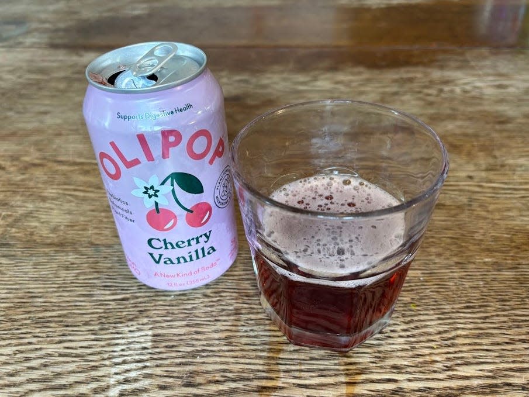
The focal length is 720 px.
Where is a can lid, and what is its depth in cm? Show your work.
Position in the image: (147, 67)
Edge pixels: (86, 75), (205, 59)
Size in the image = √((205 − 86)² + (75 − 59)²) = 120 px
True size ≈ 5.5 cm
Distance = focal length × true size / size in the image = 720 × 5.5 / 120 = 33.0 cm
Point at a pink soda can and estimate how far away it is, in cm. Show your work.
Position in the image: (163, 161)
Edge pixels: (139, 44), (190, 287)
Size in the image = √((190 − 139)² + (287 − 44)²) = 248 px
True size ≈ 11.3 cm
Distance = focal length × true size / size in the image = 720 × 11.3 / 248 = 32.8 cm
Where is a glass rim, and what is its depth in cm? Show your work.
Position in the image: (340, 214)
Edge pixels: (231, 158), (447, 171)
Size in the image = √((447 − 231)² + (171 − 158)²) = 216 px
True size ≈ 9.1 cm
Distance = focal length × true size / size in the image = 720 × 9.1 / 216 = 30.3 cm
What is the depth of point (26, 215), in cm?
41.3
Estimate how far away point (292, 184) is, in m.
0.372
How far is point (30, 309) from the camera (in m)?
0.358
